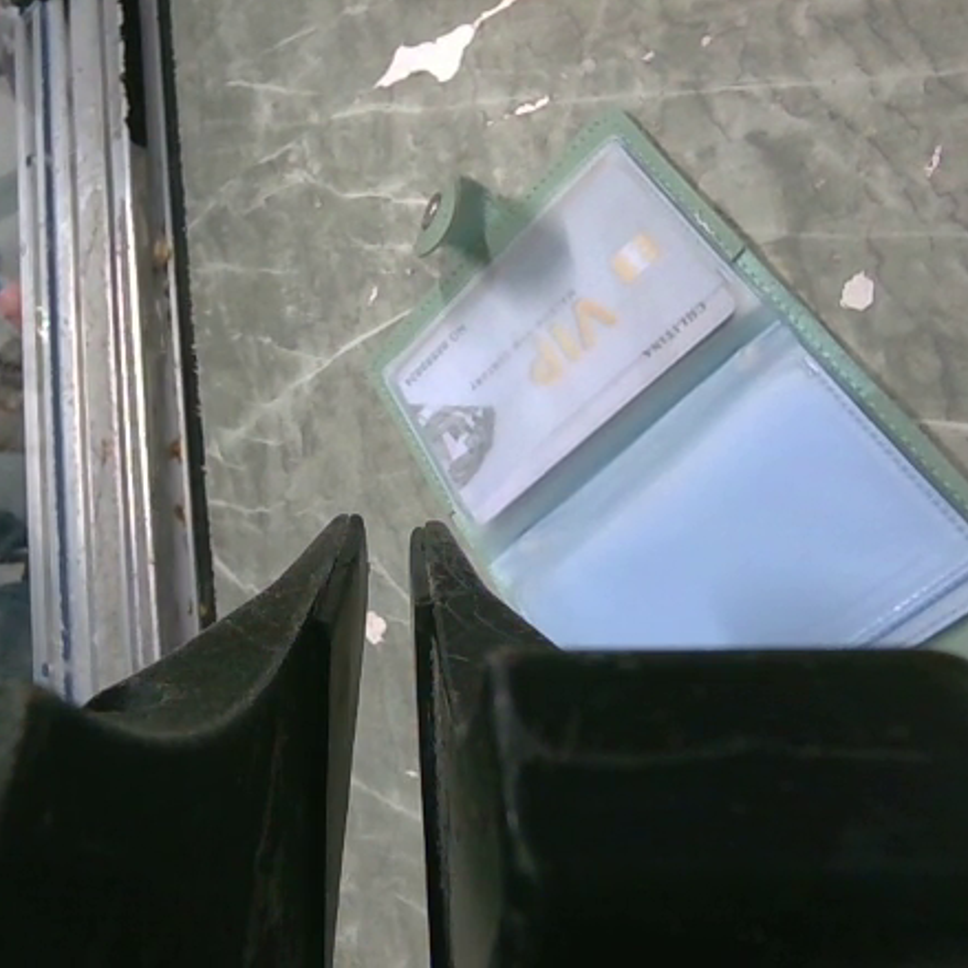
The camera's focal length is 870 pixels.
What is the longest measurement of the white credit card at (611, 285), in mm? 94 mm
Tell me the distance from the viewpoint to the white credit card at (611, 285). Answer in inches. 8 in
